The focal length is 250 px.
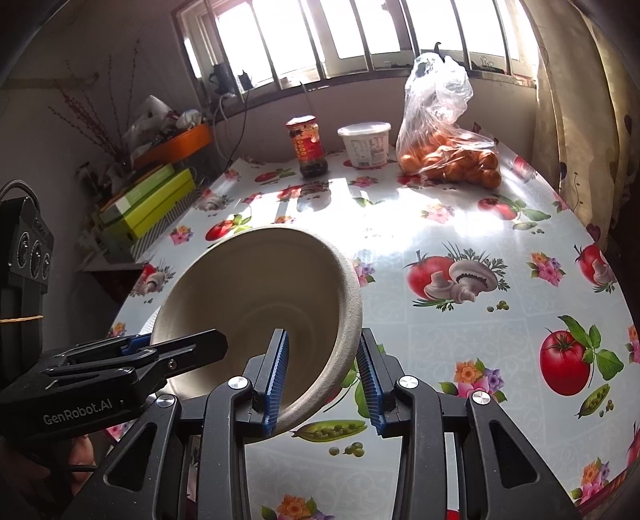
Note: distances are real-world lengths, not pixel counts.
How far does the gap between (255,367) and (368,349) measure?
47mm

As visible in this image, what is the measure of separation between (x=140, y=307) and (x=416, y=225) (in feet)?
1.521

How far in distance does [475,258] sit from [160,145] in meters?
0.846

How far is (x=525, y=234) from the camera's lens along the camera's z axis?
0.245 m

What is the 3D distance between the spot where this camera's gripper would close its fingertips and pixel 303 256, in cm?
5.2

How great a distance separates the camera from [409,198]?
0.368 meters

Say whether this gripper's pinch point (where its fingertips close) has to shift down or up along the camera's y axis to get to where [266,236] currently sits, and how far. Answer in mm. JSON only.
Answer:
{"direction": "up", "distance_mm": 60}

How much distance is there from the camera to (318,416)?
171 mm

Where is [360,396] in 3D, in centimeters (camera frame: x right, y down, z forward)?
(3.2, 9.9, 17.5)

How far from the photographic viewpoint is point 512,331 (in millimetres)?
170

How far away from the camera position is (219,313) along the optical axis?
0.542 ft

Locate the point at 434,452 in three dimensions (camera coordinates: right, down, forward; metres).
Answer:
(0.029, 0.046, 0.045)

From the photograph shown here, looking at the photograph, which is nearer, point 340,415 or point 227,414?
point 227,414

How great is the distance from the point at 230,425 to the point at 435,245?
0.286 metres

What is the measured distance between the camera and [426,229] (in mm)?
302

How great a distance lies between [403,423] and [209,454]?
56 mm

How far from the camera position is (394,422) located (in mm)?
63

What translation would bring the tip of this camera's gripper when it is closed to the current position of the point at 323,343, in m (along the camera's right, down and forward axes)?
(0.001, 0.007, 0.014)

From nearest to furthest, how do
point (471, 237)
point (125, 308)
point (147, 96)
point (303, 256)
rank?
point (303, 256) → point (471, 237) → point (125, 308) → point (147, 96)

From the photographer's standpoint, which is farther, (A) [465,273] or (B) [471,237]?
(B) [471,237]

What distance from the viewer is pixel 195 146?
2.096ft

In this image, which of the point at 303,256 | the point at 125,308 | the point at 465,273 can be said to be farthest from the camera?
the point at 125,308

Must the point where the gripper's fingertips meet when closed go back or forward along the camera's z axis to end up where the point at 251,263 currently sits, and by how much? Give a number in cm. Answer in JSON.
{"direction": "forward", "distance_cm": 3.7}

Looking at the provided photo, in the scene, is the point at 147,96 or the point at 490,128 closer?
the point at 490,128

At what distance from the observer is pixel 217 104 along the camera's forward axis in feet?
2.124

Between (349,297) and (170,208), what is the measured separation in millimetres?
680

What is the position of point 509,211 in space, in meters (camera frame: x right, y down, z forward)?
(0.291, -0.092, 0.286)
